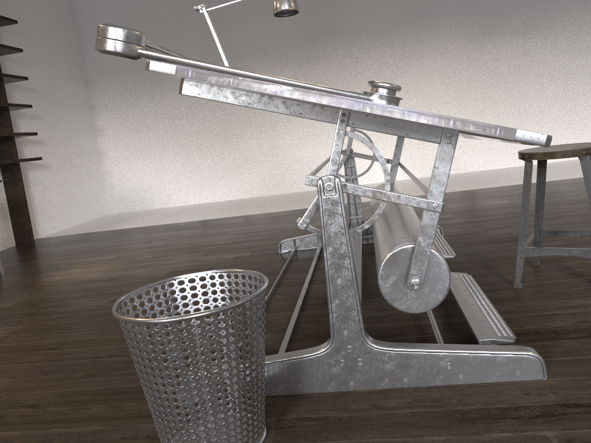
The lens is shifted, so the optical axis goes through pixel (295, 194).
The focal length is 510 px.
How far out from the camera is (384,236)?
5.37 feet

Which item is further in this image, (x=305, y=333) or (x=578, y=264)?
(x=578, y=264)

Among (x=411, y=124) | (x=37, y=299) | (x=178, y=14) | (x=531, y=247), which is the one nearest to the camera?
(x=411, y=124)

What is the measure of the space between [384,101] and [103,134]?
19.7 ft

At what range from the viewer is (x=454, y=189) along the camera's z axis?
192 inches

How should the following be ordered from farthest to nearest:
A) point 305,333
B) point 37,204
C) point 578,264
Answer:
point 37,204, point 578,264, point 305,333

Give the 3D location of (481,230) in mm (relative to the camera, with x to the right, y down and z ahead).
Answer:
(1100, 211, 3022)

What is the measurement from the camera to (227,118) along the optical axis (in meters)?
6.44

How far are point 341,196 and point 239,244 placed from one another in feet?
7.63

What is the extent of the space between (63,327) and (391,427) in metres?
1.64

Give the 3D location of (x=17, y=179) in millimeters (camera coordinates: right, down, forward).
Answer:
(-2660, -150, 4892)

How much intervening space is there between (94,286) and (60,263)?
1.04 metres

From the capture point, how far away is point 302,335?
70.3 inches

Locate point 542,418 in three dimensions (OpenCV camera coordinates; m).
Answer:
(0.55, 0.50, 1.14)

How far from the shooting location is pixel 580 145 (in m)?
1.93

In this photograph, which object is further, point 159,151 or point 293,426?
point 159,151

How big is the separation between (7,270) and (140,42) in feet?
10.4

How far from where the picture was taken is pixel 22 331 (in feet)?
7.42

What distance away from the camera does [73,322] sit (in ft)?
7.53

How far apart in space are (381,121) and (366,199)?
3701 millimetres

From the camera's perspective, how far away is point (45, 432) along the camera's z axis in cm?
137

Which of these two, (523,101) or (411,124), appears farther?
(523,101)

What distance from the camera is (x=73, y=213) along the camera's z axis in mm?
6003
